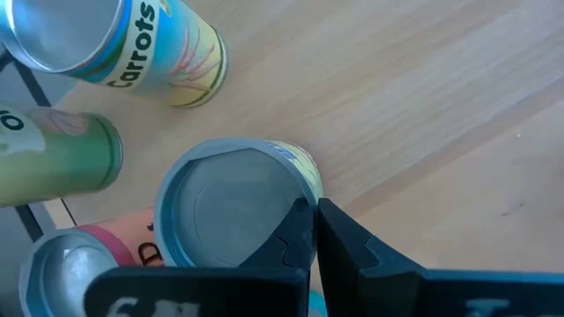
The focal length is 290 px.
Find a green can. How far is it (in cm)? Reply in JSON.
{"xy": [59, 145], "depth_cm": 18.4}
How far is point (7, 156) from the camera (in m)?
0.16
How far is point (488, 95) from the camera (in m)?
0.17
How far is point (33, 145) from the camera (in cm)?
16.9
